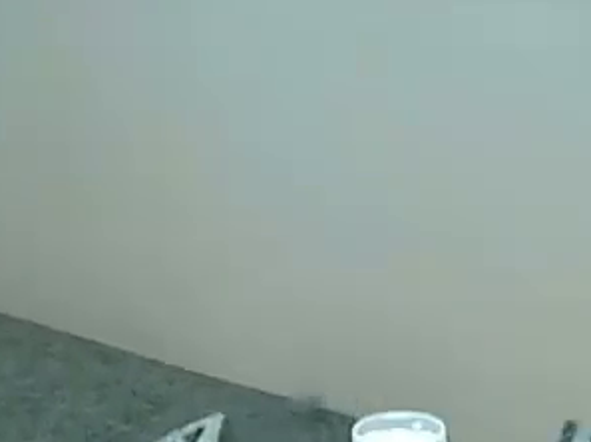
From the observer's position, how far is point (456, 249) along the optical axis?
372 mm

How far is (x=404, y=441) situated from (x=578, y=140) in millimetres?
203

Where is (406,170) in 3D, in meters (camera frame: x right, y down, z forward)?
(0.046, -0.021, 0.371)

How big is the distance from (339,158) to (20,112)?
0.591 ft

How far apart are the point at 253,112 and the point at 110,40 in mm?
80

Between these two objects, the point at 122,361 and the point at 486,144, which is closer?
the point at 486,144

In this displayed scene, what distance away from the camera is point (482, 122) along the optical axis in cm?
34.8

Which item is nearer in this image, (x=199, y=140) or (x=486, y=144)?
(x=486, y=144)

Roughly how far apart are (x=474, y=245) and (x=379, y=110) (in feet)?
0.223

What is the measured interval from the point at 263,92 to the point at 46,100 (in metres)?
0.126

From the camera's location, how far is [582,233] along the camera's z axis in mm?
344

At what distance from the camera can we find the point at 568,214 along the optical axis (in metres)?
0.344

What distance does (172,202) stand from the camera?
0.437 metres

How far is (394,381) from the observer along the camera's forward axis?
407 millimetres

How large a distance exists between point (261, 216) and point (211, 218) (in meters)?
0.028

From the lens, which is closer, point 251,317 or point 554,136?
point 554,136

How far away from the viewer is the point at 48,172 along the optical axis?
0.470 m

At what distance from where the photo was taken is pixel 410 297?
39.0 cm

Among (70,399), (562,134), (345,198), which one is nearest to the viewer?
(562,134)

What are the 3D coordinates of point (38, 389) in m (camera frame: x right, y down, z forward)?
(-0.127, 0.083, 0.443)

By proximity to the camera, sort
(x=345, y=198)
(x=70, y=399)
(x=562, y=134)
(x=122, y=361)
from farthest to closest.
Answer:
(x=122, y=361), (x=70, y=399), (x=345, y=198), (x=562, y=134)

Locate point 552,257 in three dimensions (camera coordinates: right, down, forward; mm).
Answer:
(102, 15, 352)

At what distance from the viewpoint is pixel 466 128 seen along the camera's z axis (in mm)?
352
